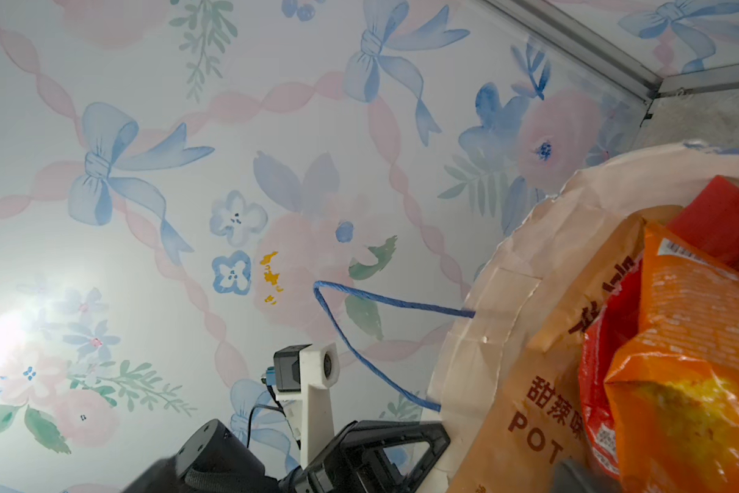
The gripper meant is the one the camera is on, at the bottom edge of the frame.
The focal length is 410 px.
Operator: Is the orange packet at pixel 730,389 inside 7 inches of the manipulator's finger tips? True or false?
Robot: true
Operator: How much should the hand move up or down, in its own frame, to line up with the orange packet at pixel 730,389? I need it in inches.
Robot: In gripper coordinates, the vertical correction needed to align with the orange packet at pixel 730,389 is 0.9 inches down.
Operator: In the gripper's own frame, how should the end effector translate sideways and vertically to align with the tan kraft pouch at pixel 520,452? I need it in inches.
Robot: It's 3.4 inches to the right and 4.8 inches down in the gripper's frame.
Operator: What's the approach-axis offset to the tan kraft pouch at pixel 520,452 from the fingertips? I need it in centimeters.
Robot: It's 10.6 centimeters.
